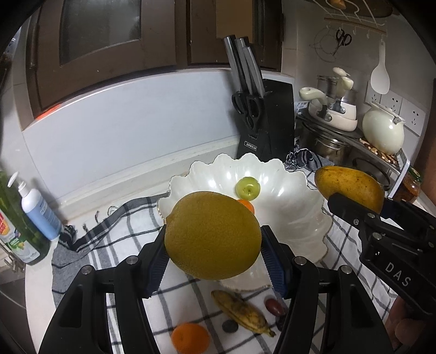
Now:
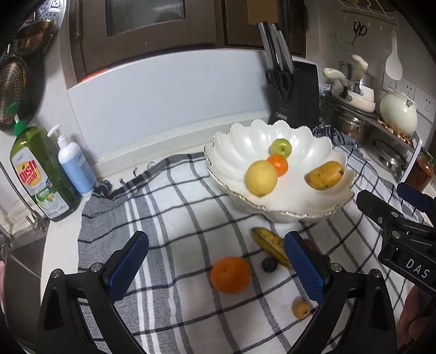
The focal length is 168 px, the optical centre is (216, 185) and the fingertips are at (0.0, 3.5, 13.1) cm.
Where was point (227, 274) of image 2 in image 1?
[184, 342]
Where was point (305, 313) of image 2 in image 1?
out of view
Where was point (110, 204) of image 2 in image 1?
[74, 256]
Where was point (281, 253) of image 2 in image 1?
[240, 319]
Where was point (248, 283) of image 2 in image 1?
[208, 346]
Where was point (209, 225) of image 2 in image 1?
[168, 284]
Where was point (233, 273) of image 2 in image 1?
[190, 341]
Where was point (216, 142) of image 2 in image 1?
[173, 189]
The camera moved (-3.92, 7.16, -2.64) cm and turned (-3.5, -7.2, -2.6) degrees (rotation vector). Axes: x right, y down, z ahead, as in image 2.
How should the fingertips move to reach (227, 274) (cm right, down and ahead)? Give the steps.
Same point in image 1: (184, 342)
Lens distortion: too large to triangulate
Depth: about 16.6 cm
Right of the camera: about 1.2 cm
Down from the camera: about 9.8 cm
Offset = (right, down, depth) - fingertips = (1.2, 9.8, 16.6) - (0.0, 3.5, 13.1) = (1.2, 6.3, 3.5) cm
Would closing now pinch that exact spot? no
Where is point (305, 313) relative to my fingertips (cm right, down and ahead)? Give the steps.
Same point in image 1: out of view, so can't triangulate
Depth: about 13.3 cm
Right of the camera: about 10.5 cm
Down from the camera: about 15.1 cm
Offset = (right, down, depth) - fingertips = (10.5, 15.1, 13.3) - (0.0, 3.5, 13.1) = (10.5, 11.6, 0.2) cm
Would closing now pinch that exact spot? no
